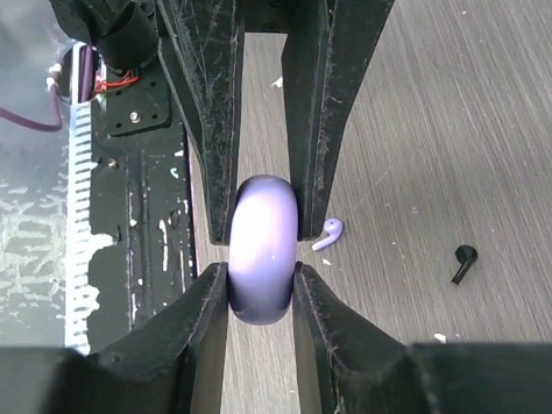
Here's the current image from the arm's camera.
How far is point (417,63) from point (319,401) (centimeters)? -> I'd say 42.0 cm.
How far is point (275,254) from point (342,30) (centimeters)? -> I'd say 6.2 cm.
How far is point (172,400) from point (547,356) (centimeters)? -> I'd say 4.7 cm.
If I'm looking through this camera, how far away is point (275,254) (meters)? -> Its depth is about 0.130 m.
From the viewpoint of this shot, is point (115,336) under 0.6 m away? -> yep
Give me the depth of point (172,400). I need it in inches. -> Maybe 2.4 in.
